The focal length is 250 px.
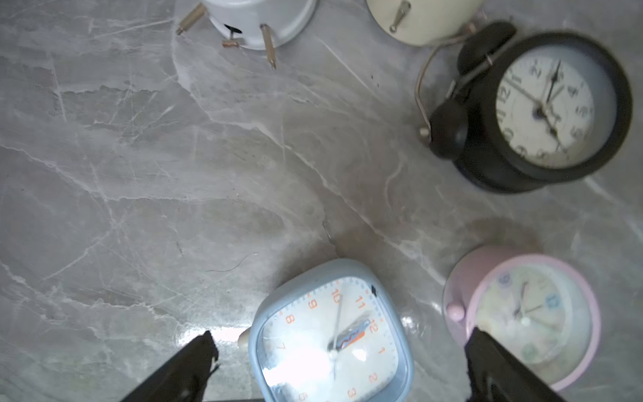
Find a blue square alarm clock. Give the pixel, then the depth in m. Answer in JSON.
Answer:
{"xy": [330, 351], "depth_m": 0.161}

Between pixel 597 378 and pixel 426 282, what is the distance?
5.71 inches

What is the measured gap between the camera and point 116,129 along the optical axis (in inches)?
8.13

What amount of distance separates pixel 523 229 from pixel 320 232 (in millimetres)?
153

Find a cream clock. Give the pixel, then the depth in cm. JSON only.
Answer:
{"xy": [421, 14], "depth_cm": 15.8}

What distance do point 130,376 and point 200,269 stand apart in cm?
9.7

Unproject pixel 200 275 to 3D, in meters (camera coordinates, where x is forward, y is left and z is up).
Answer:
(0.202, 0.093, -0.054)

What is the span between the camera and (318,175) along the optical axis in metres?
0.195

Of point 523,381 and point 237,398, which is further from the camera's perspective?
point 237,398

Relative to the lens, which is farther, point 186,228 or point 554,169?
point 186,228

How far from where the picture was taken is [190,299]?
202mm

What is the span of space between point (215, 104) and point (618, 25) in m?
0.307

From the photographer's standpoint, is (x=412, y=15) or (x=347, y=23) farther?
(x=347, y=23)

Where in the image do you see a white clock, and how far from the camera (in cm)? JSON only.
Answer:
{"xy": [257, 10], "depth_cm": 15.9}

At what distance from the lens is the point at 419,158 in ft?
0.620

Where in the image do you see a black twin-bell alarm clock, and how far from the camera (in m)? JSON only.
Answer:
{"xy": [543, 112], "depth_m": 0.147}

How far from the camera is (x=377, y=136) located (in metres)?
0.191

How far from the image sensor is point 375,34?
0.192 m

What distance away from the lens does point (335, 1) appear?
194 millimetres

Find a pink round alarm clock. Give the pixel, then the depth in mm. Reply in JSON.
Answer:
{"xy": [530, 316], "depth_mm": 162}

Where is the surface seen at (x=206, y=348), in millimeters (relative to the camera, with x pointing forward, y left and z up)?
(98, 43, -53)

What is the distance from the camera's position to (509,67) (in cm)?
14.0
